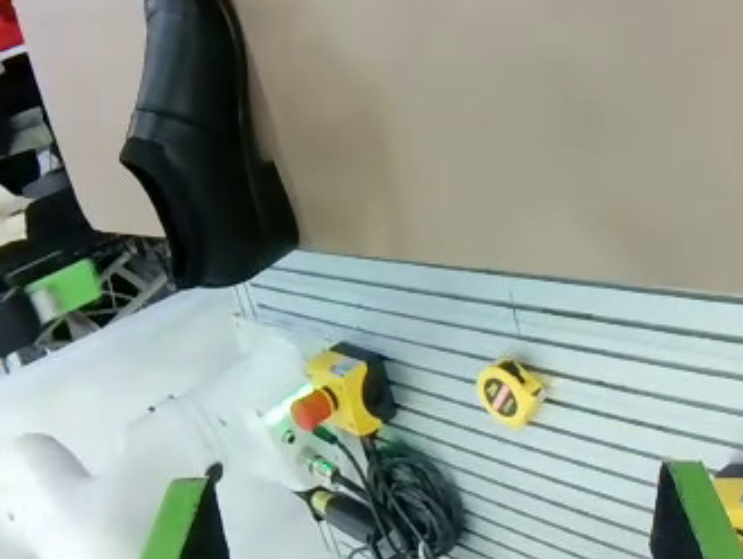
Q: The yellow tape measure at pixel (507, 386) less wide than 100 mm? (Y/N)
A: Y
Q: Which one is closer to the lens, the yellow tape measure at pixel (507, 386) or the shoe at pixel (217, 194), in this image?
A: shoe
